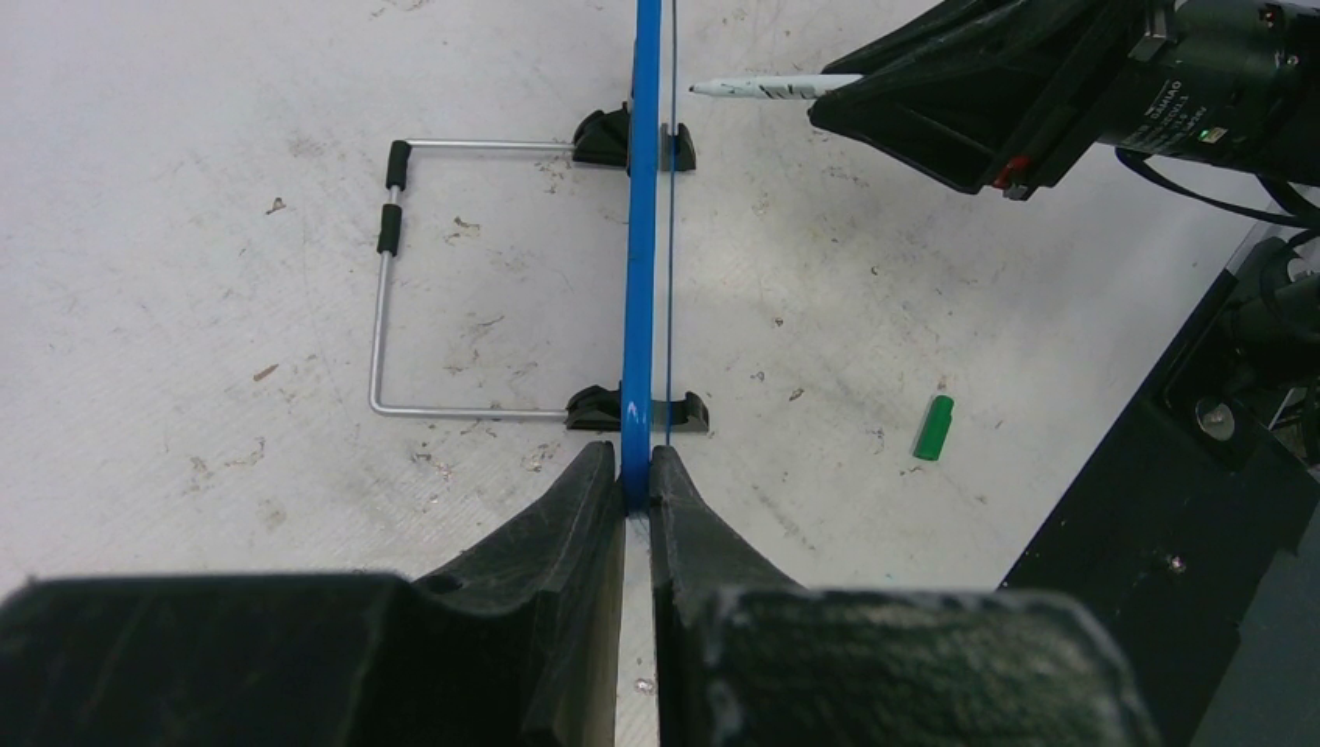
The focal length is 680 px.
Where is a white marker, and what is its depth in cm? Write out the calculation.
Position in the image: (772, 86)
Edge pixels: (690, 87), (839, 87)
Span in pixels = 839 - 690 = 149 px
True span: about 7.0 cm
Depth = focal length * true span / span in pixels = 680 * 7.0 / 149 = 31.9 cm
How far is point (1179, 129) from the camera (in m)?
0.25
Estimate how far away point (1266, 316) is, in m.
0.43
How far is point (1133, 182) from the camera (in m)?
0.50
